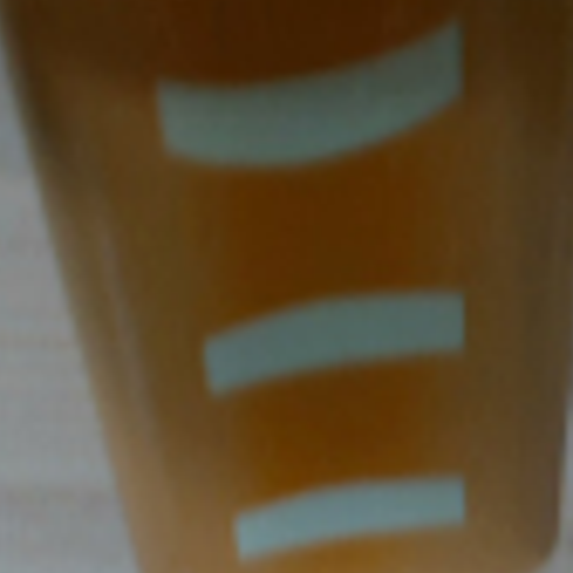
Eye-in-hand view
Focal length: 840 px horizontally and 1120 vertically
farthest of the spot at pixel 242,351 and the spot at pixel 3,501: the spot at pixel 3,501
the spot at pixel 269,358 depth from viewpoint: 3 in
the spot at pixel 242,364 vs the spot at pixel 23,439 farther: the spot at pixel 23,439
